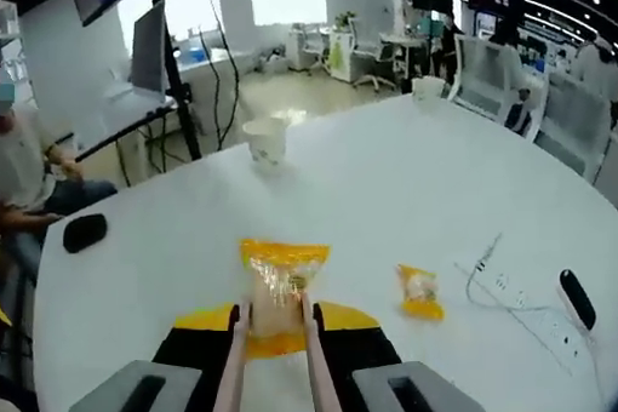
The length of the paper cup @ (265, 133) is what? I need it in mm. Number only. 86
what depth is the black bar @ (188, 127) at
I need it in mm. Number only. 748
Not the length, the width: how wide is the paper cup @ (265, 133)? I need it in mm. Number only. 59
